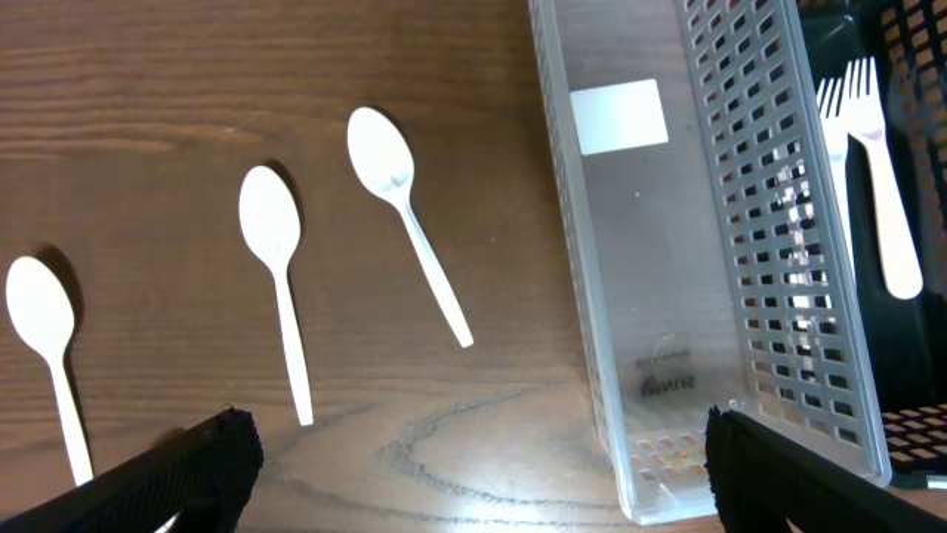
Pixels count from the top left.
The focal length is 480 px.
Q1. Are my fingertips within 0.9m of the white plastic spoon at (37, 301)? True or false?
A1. true

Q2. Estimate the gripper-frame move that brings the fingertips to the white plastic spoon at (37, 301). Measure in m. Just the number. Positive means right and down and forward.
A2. (-0.283, 0.083, 0.194)

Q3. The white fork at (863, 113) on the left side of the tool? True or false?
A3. false

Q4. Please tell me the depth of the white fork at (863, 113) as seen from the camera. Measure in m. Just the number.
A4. 0.315

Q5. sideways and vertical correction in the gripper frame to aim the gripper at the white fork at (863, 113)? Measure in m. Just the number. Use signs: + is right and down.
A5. (0.256, -0.025)

